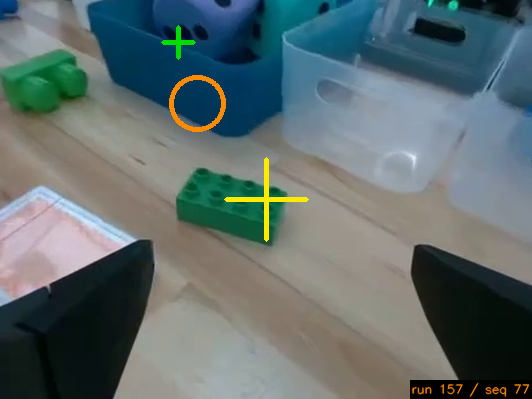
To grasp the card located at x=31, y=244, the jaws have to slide left.
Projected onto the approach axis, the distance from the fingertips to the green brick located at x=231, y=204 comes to 120 mm.
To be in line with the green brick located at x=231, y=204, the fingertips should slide 23 mm left.
